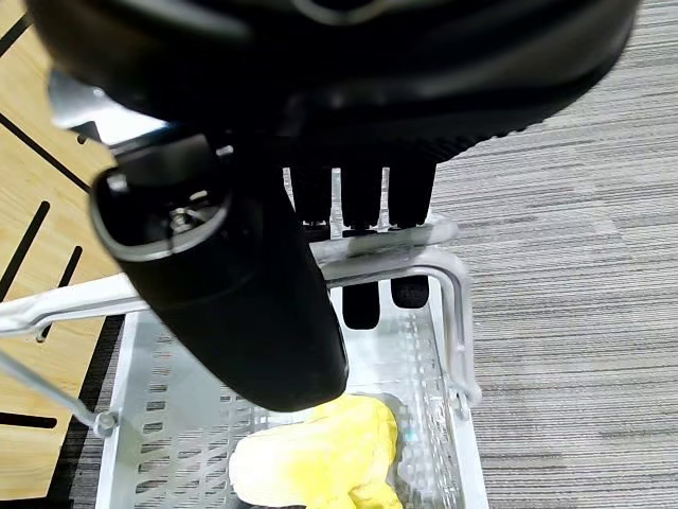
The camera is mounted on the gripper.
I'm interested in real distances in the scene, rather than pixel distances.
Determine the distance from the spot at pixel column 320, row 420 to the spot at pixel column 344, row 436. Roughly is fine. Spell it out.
Three centimetres

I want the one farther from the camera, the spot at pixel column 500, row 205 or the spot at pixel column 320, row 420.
The spot at pixel column 500, row 205

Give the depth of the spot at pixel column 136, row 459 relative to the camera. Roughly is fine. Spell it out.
Twenty-six centimetres

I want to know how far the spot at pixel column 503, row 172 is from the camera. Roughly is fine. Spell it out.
Seventy-eight centimetres

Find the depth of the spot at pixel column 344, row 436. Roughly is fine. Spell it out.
Thirty-three centimetres

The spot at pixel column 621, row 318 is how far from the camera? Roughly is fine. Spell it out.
Fifty-six centimetres

